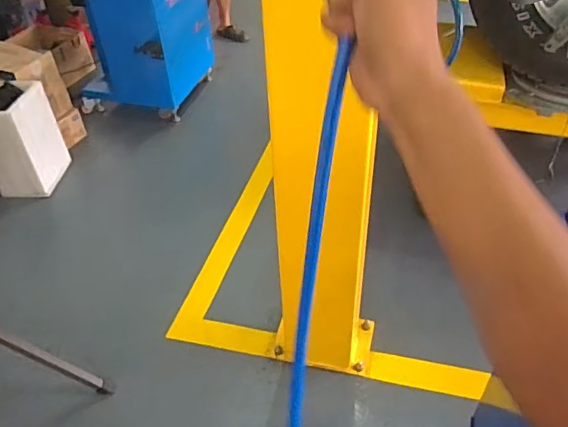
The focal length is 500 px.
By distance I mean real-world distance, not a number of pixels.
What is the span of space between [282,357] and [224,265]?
492mm

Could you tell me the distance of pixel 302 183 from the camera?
1.44 meters

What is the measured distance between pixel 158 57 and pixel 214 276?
1.20 m

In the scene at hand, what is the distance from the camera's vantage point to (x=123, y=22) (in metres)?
2.47

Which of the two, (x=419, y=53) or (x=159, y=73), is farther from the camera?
(x=159, y=73)

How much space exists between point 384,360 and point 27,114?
178.4 centimetres

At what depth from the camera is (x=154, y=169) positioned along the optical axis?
2.86 meters

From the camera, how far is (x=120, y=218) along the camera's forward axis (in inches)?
101.33

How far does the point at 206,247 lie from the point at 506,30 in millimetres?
1738

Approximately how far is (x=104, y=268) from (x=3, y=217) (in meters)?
0.47

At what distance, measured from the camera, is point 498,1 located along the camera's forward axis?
4.526 ft

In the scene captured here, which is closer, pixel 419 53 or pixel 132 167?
pixel 419 53

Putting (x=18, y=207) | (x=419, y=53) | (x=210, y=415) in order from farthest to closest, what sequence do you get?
(x=18, y=207) > (x=210, y=415) > (x=419, y=53)

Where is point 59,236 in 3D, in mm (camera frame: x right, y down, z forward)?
(-990, 100, 2364)

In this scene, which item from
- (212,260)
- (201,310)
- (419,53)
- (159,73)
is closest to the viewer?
(419,53)

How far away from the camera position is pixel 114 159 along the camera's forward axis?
278.8 cm

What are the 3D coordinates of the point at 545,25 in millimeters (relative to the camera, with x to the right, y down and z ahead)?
(773, -554, 1391)

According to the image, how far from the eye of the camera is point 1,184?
93.22 inches

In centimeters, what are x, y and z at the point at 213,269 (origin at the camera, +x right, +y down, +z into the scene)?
(-27.9, 22.6, 208.1)

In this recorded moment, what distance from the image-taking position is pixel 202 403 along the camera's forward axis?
5.765ft

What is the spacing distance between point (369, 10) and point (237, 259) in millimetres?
1831

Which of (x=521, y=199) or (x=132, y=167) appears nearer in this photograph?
(x=521, y=199)

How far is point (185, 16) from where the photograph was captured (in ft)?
8.94
